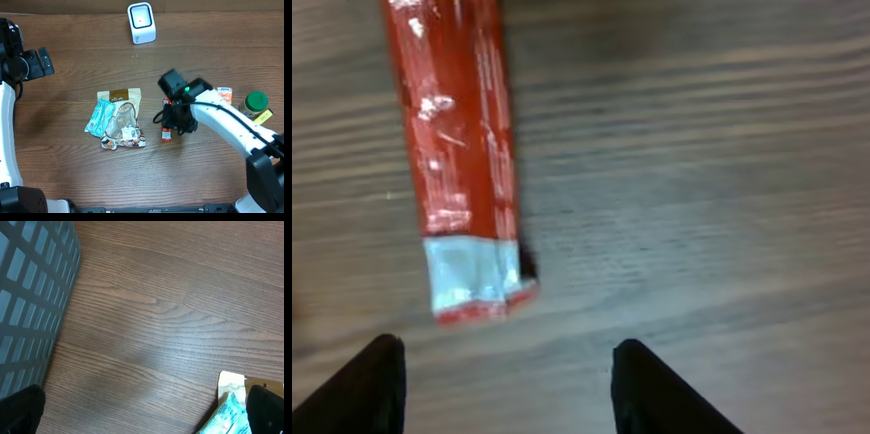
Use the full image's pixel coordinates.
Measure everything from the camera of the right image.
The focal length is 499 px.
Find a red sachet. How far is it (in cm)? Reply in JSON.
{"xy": [449, 108], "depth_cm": 13.2}
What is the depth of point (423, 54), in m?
0.13
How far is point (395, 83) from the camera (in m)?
0.14
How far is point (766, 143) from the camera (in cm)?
13.4
